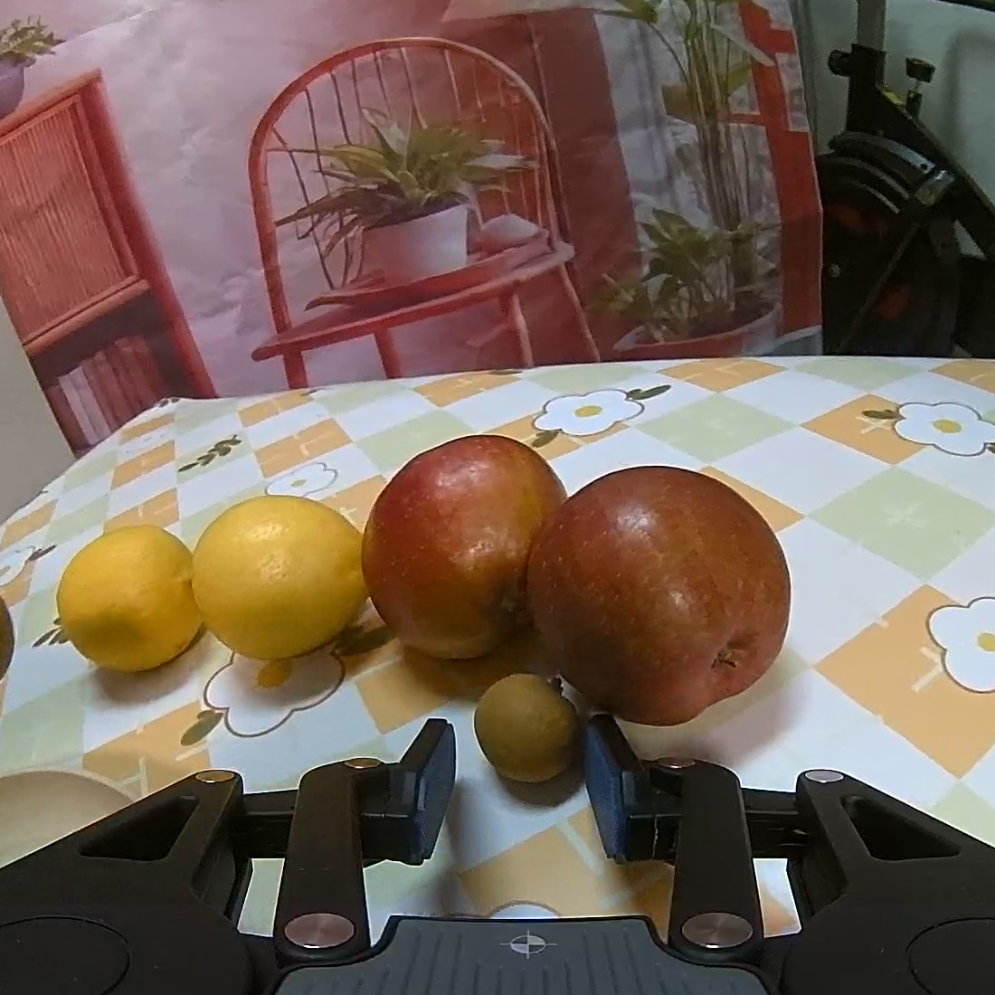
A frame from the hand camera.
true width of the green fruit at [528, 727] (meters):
0.027
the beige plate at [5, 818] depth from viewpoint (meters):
0.162
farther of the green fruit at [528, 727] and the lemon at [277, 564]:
lemon
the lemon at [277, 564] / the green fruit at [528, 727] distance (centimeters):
9.7
